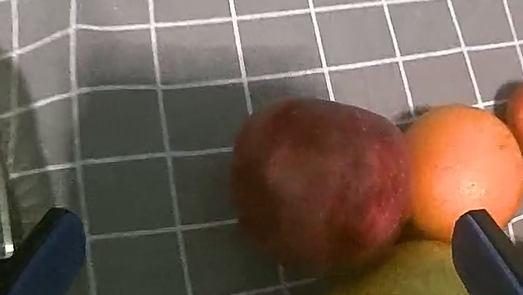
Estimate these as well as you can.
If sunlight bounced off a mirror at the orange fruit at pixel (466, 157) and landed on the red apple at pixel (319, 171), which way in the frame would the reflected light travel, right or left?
left
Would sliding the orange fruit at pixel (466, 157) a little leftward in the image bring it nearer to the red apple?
yes
